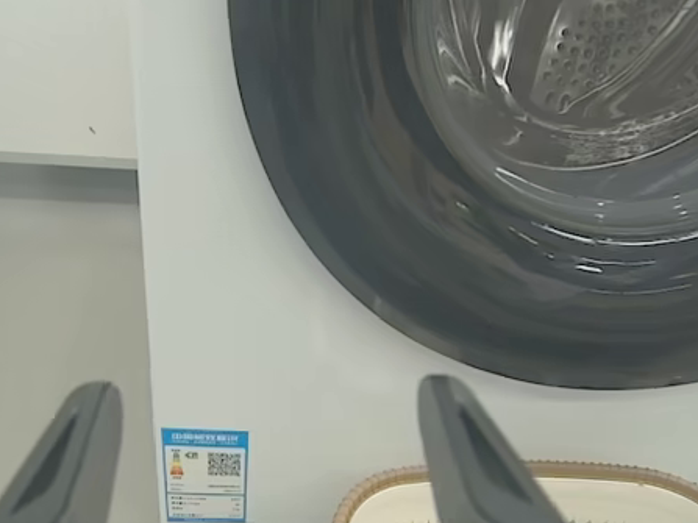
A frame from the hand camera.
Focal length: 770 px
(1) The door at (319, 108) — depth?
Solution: 42.4 cm
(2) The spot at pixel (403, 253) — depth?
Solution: 46.6 cm
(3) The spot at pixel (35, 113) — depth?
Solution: 105.8 cm
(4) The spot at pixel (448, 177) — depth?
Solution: 47.5 cm
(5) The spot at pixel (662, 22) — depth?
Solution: 50.6 cm
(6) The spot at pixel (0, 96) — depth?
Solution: 103.8 cm
